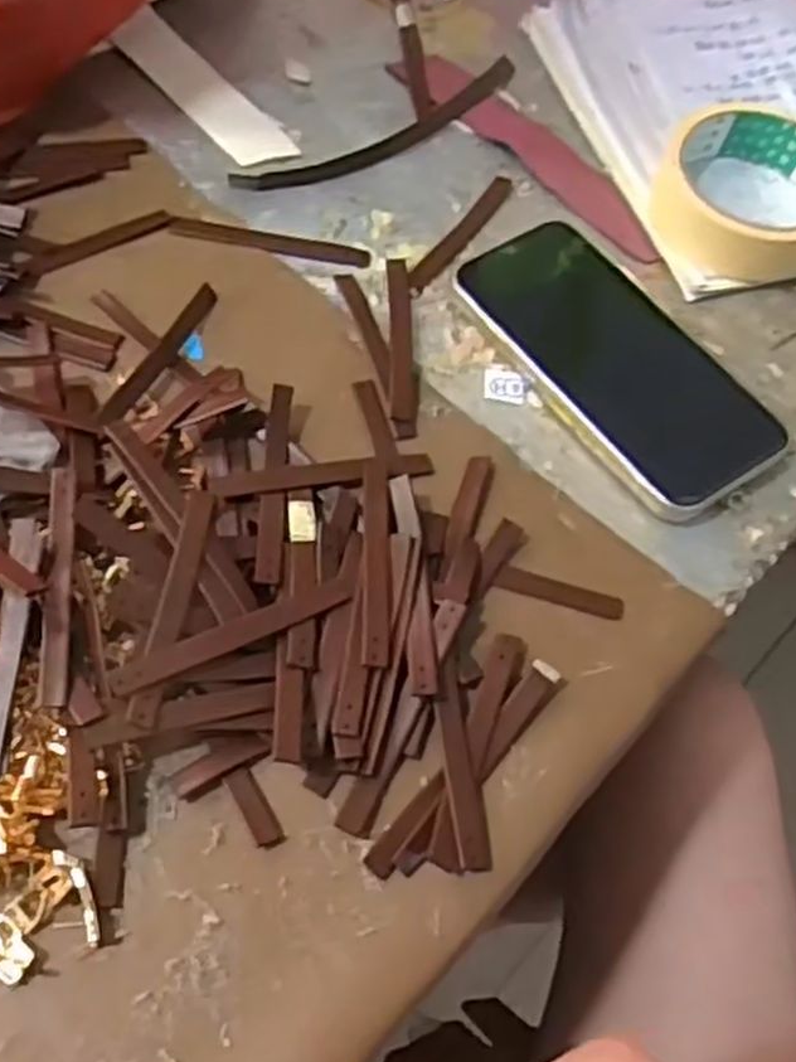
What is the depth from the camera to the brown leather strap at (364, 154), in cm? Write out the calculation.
Edge pixels: (231, 186), (514, 65)
True span parallel to the image plane: about 16.1 cm
Span in the image = sqrt((514 - 231)^2 + (186 - 65)^2) = 308 px
Focal length: about 960 px
Depth = focal length * true span / span in the image = 960 * 16.1 / 308 = 50.2 cm
